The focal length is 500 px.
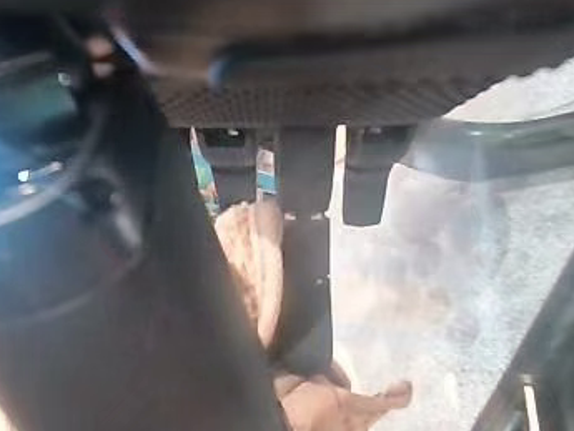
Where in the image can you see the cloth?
(268,265)

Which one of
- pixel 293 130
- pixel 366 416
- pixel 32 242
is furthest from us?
pixel 366 416

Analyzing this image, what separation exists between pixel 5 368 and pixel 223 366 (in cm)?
3.2

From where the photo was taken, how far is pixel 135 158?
6.2 centimetres

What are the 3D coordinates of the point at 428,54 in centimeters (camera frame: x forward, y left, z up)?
(6.3, -1.7, 1.9)

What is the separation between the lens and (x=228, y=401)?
0.270 ft

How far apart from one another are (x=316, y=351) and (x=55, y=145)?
0.306 feet

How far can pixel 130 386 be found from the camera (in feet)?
0.229

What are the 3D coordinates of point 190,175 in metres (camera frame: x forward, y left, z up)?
(0.071, 0.014, 0.006)

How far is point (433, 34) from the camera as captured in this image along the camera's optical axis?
0.060m

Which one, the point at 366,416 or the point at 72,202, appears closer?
the point at 72,202

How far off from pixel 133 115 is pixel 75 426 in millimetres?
46

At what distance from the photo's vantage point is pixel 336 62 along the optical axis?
0.207 ft

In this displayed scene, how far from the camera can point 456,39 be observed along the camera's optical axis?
0.200 ft

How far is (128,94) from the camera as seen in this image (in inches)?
2.44

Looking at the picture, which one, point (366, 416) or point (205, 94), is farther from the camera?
point (366, 416)

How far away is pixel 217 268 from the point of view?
0.078m

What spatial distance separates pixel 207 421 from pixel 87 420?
0.064 feet
